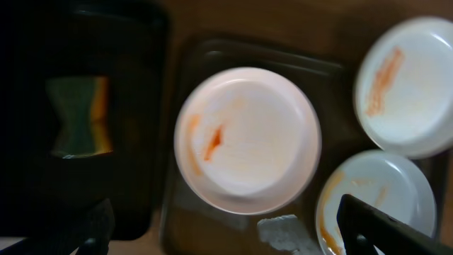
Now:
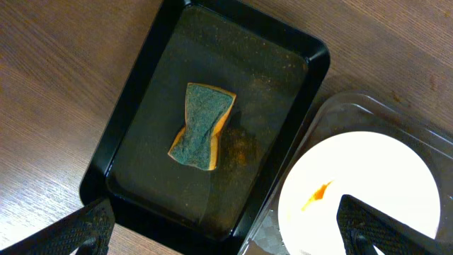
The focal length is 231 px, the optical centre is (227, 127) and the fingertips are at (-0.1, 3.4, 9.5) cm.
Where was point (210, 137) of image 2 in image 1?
[89, 123]
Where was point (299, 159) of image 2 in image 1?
[178, 116]
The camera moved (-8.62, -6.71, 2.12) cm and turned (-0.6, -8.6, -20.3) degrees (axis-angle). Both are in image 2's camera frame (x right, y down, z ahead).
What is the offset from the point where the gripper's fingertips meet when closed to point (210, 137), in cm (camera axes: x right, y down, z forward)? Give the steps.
Same point in image 1: (89, 123)
Lens distortion: small
Without the rotation = (89, 123) rotated by (0.6, 8.6, 20.3) degrees = (141, 82)
Shift in x = 141 - 210 = -69 px
Pixels from centre = 141 - 227 = -86 px
Depth = (focal length · move right - pixels from centre · move ahead) / shift = (231 · (-8.62) - (-86) · 2.12) / (-69) = (-1991.22 - (-182.32)) / (-69) = -1808.9 / (-69) = 26.2 cm
Right of the camera = (x - centre x) · depth / focal length = (210 - 227) · 26.2 / 231 = -1.9 cm
Down from the camera = (y - centre y) · depth / focal length = (137 - 127) · 26.2 / 231 = 1.1 cm
From the fingertips = (right, down, depth) - fingertips = (-1.9, 1.1, 26.2) - (-0.1, 3.4, 9.5) = (-1.8, -2.3, 16.7) cm
If I closed now, would that point be between the fingertips? no
